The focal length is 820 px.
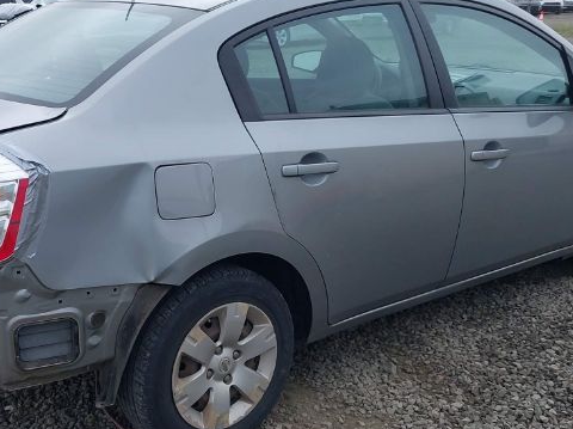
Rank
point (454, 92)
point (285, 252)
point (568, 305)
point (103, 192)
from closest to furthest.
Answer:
1. point (103, 192)
2. point (285, 252)
3. point (454, 92)
4. point (568, 305)

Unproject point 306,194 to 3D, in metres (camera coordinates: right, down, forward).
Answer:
(0.07, -0.07, 3.06)

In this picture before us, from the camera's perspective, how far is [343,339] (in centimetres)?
400

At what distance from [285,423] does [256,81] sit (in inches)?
53.3

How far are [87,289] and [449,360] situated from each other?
1930 millimetres

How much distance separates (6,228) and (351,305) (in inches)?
60.1

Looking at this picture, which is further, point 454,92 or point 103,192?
point 454,92

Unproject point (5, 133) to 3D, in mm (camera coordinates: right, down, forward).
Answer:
(-881, -255, 2538)

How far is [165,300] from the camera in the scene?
9.01ft

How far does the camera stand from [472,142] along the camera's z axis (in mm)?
3637

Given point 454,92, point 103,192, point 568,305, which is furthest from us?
point 568,305

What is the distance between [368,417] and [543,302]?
1.55 m

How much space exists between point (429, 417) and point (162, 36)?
1.83m

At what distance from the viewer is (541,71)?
4189mm

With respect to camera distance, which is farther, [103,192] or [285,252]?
[285,252]

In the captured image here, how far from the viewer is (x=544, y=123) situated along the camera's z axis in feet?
13.2

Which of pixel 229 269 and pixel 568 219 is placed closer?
pixel 229 269

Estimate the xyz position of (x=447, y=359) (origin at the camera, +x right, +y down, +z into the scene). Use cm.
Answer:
(74, 67, 384)

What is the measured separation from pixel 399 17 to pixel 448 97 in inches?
16.0

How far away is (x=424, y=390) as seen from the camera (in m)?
3.56

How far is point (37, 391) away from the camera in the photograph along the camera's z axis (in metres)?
3.43

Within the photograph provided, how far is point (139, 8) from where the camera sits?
333 centimetres

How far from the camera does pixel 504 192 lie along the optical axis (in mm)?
3816
